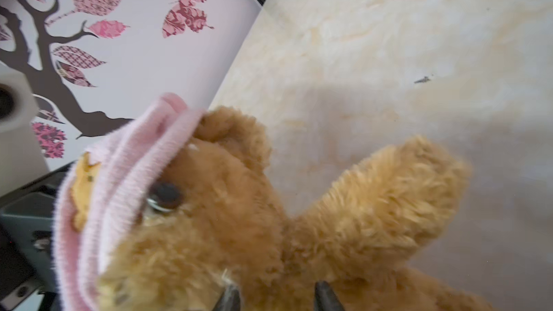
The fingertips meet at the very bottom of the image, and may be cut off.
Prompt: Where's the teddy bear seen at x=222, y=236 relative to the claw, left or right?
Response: left

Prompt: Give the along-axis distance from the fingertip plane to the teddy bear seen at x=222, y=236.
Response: 0.7 in

